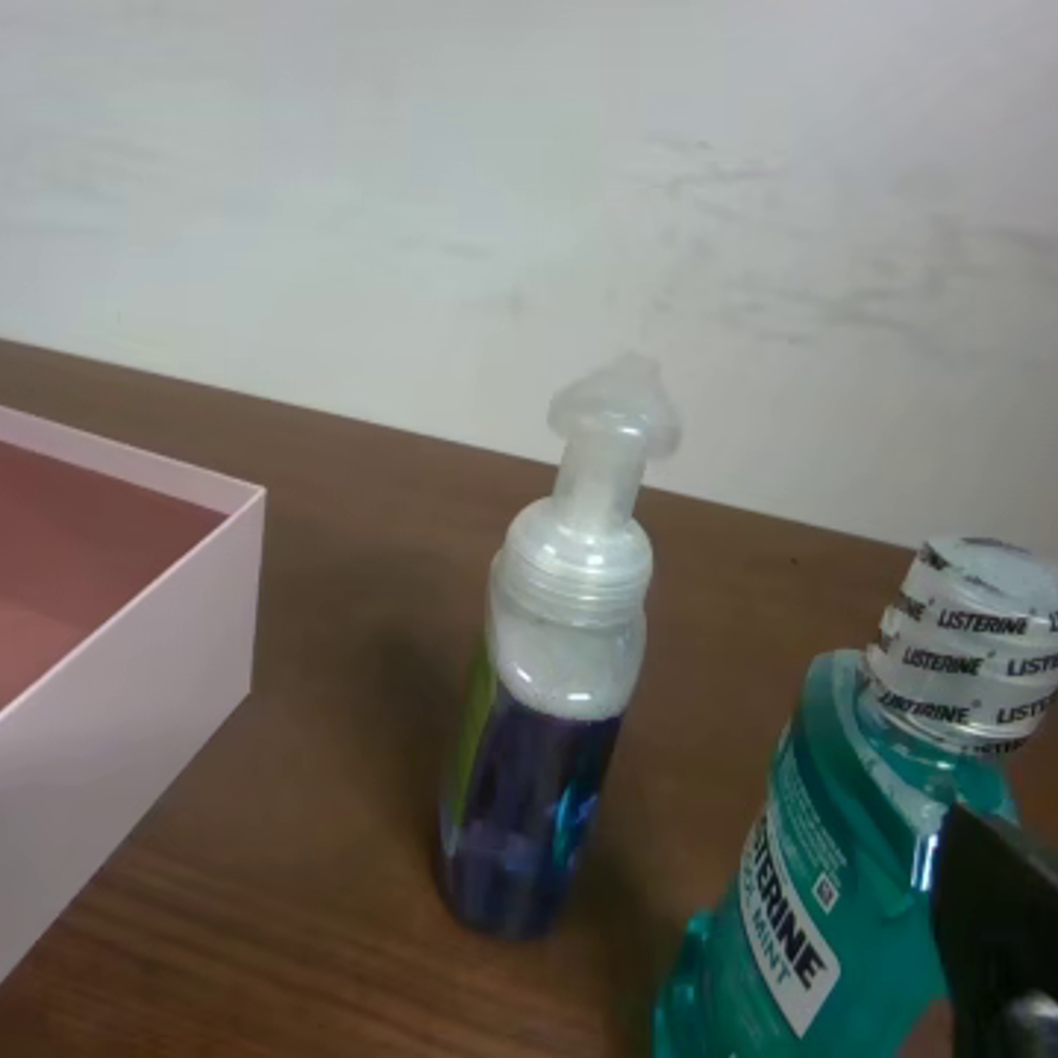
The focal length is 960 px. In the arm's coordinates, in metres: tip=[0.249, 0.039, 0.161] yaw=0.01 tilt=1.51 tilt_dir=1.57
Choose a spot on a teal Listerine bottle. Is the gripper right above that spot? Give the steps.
Teal Listerine bottle: at (877, 853)
Where the gripper would land: below the picture
Gap right in the picture ≈ 0.098 m
Gap up in the picture ≈ 0.063 m
Picture right, in the arm's axes = (cos(yaw), sin(yaw)) = (cos(0.01), sin(0.01)) = (1.000, 0.010)
Picture up, in the arm's axes = (-sin(yaw), cos(yaw)) = (-0.010, 1.000)
Move = gap right × picture right + gap up × picture up = 0.098 × (1.000, 0.010) + 0.063 × (-0.010, 1.000) = (0.097, 0.064) m
Target = tip + move = (0.249, 0.039) + (0.097, 0.064) = (0.346, 0.103) m
Distance to move = √(0.097² + 0.064²) = 0.116 m
Lined up (within 0.02 m)? 0.116 ≥ 0.02, so no
